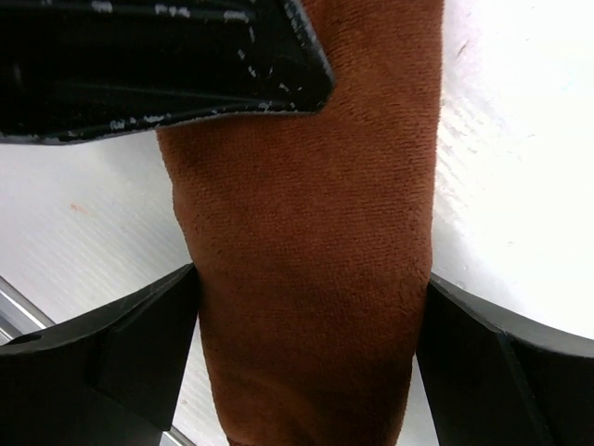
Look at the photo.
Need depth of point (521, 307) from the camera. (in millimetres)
About 150 mm.

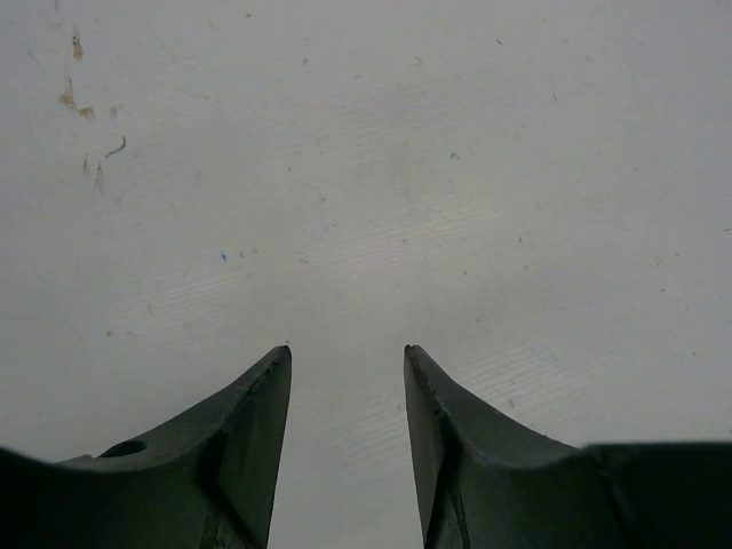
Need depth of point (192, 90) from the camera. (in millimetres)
About 272 mm.

